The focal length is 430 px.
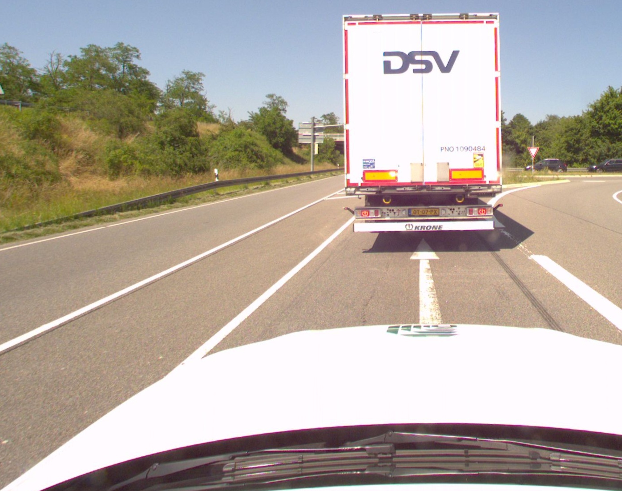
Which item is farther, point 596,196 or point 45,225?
point 596,196

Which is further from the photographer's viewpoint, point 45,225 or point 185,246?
point 45,225

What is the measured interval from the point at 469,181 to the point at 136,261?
5501mm

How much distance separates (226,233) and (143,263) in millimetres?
2899

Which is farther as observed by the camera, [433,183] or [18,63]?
[18,63]

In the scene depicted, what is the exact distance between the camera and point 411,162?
7034 millimetres

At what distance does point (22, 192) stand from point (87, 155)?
27.3 feet

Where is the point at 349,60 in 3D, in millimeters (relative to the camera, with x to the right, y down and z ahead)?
(610, -3005, 6843)

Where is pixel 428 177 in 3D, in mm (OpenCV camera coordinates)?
(2010, -1112, 7093)

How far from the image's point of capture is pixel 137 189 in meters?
19.9

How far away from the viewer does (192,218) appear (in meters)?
13.6

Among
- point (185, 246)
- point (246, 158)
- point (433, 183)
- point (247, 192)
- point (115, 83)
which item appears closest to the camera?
point (433, 183)

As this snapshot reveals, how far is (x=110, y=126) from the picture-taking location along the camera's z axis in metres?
29.0

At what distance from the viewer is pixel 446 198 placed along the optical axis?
8947 millimetres

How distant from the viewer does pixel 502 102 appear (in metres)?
6.17

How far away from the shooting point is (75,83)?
65678 millimetres

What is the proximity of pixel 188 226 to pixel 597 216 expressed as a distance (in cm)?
1079

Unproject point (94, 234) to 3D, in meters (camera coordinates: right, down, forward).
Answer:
(-4.71, -0.39, 11.48)

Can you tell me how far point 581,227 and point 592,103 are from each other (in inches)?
1867

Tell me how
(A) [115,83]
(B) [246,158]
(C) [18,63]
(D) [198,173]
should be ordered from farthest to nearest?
(A) [115,83], (C) [18,63], (B) [246,158], (D) [198,173]

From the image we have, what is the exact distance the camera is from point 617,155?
42111mm

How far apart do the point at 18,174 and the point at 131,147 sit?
24.6 feet

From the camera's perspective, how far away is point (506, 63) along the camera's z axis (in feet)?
20.1
